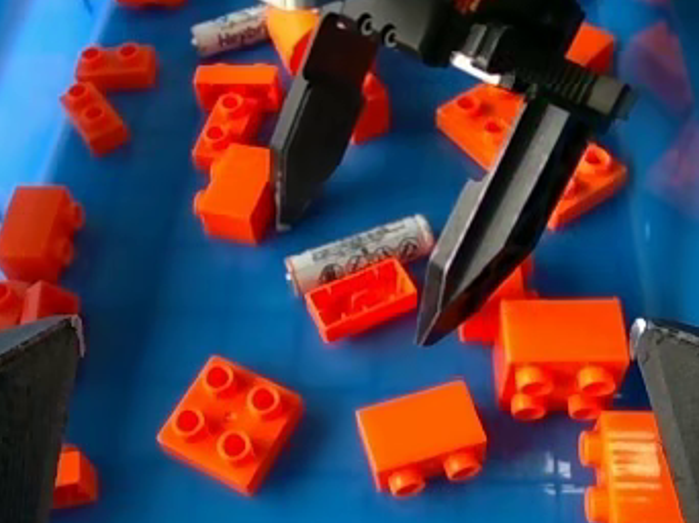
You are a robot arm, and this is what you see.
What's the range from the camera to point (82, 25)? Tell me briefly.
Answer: The camera is 321 millimeters from point (82, 25).
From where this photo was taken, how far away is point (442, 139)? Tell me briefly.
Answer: About 283 millimeters from the camera.
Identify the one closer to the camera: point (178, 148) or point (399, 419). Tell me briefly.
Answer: Should be point (399, 419).
